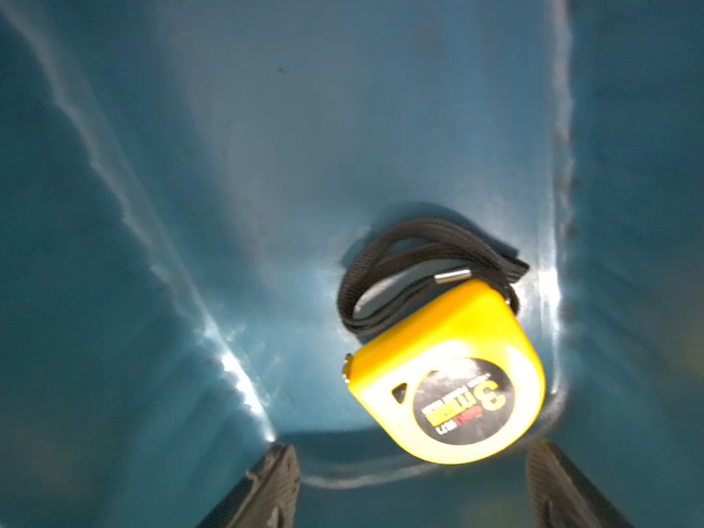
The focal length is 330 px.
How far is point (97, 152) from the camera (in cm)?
9.2
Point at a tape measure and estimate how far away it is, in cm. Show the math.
Pixel: (447, 374)
Edges: (421, 218), (456, 463)
Apparent size = √((456 - 421)² + (463 - 218)²) = 247 px
Physical size ≈ 8.0 cm
Depth = focal length · physical size / apparent size = 330 · 8.0 / 247 = 10.7 cm
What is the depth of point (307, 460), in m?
0.154
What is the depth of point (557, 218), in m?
0.114
